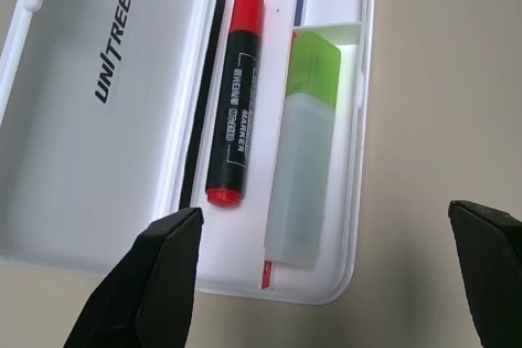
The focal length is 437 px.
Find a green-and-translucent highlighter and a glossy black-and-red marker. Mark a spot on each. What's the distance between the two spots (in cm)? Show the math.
Green-and-translucent highlighter: at (302, 159), depth ≈ 19.9 cm
Glossy black-and-red marker: at (232, 103), depth ≈ 21.8 cm
Difference in the image plane ≈ 4.6 cm
Depth difference = 21.8 − 19.9 = 1.9 cm
Distance = √(difference in the image plane² + depth difference²) = √(4.6² + 1.9²) = 5.0 cm
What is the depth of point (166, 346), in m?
0.091
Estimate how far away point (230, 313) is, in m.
0.206
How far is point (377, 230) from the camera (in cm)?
19.9
